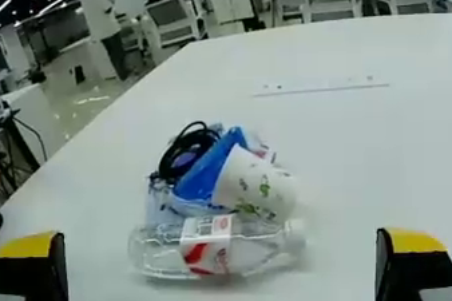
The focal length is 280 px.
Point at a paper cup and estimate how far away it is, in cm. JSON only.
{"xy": [253, 186], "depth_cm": 27.0}
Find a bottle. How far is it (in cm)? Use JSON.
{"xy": [226, 244], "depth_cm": 23.3}
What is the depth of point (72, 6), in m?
5.113
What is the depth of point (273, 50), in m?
0.847
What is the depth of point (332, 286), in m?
0.202
